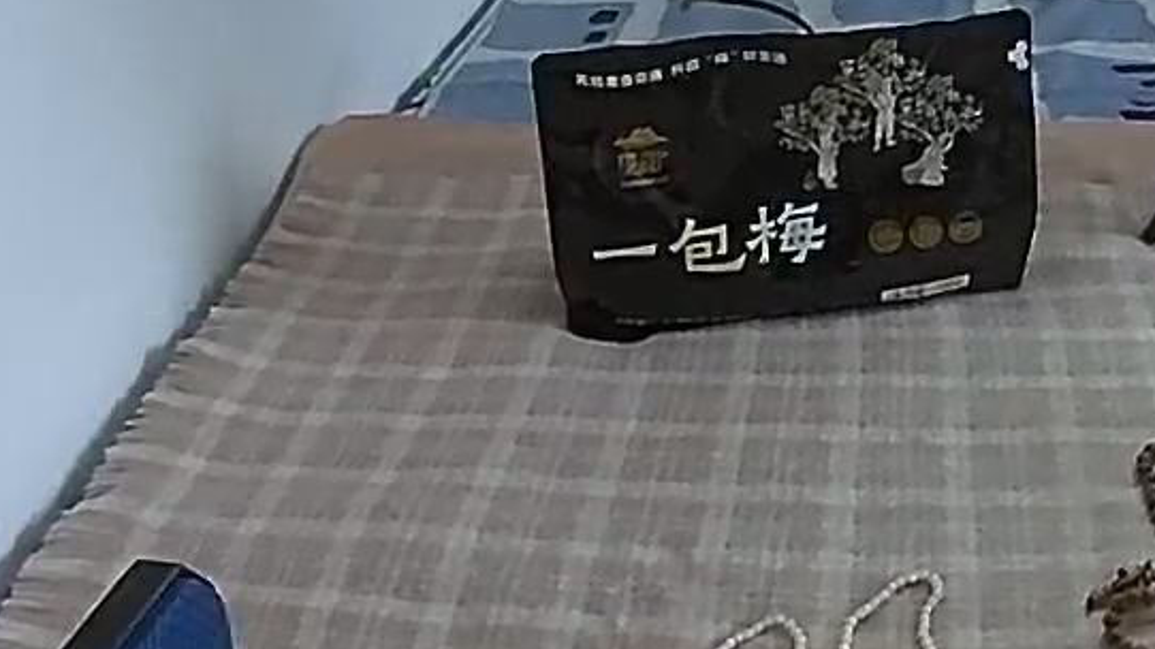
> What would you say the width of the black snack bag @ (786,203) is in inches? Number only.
5.6
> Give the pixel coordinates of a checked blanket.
(421,528)
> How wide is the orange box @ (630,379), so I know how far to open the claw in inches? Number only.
Not in this picture
